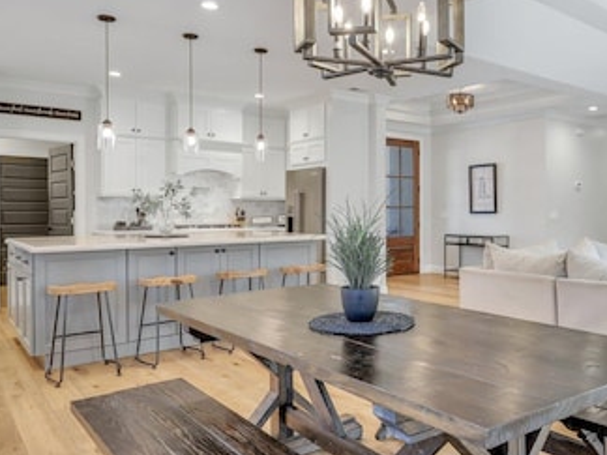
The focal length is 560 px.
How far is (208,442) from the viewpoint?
1.92 metres

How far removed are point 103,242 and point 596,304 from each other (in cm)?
375

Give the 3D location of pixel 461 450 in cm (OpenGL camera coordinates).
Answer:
(48, -66, -162)

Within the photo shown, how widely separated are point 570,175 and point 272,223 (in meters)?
4.71

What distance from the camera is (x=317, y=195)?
725 cm

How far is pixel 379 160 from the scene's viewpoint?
6.93 meters

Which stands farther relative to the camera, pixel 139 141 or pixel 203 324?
pixel 139 141

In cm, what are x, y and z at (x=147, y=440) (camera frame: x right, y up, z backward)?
(-49, -70, -198)

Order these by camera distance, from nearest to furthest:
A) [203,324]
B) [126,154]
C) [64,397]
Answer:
[203,324]
[64,397]
[126,154]

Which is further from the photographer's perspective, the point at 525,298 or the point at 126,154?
the point at 126,154

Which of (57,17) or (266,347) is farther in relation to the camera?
(57,17)

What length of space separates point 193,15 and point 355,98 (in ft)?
9.15

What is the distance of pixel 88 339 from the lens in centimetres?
464

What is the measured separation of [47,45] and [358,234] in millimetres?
4464

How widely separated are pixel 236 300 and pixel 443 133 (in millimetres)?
7432

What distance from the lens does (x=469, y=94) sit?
7044mm

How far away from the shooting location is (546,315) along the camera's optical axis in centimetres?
394

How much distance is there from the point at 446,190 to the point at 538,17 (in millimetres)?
4847

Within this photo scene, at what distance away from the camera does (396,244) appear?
29.7 ft

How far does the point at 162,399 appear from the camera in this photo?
2.34 meters

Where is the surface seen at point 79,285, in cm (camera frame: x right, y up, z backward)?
(-152, -40, -428)

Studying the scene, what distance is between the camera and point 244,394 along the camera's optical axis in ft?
12.2

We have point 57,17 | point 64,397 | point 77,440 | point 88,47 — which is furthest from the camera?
point 88,47
